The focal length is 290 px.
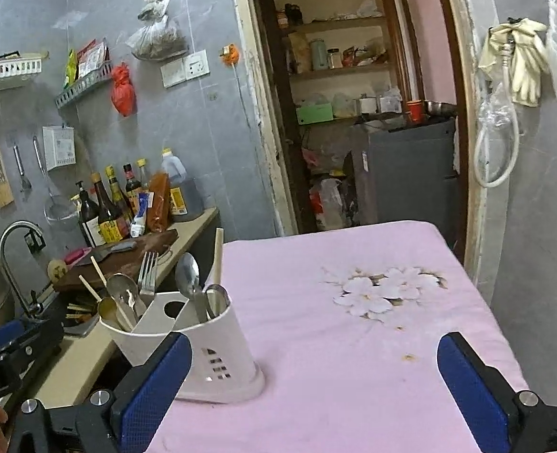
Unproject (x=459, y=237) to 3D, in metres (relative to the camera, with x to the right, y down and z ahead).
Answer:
(0.769, 0.034, 1.081)

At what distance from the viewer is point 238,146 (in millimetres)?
944

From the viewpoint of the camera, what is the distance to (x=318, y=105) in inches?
75.84

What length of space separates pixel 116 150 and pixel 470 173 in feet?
4.361

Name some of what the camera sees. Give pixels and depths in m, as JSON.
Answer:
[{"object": "gold spoon", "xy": [108, 308], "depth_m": 0.321}]

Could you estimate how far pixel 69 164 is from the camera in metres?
0.863

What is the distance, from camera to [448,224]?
132.2 cm

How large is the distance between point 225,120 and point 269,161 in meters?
0.204

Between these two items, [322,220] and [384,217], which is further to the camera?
[322,220]

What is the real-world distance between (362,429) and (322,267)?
0.332 meters

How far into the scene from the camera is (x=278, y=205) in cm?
101.5

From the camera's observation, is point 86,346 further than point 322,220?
No

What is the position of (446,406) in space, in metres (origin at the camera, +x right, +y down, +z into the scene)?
(0.172, 0.187, 0.226)

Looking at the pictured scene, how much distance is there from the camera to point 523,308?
0.737 meters

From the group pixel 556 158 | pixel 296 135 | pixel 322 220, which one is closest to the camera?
pixel 556 158

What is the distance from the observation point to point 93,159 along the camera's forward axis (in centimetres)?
102.1

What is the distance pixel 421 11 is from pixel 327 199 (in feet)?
4.555

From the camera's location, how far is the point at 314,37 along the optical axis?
1883mm
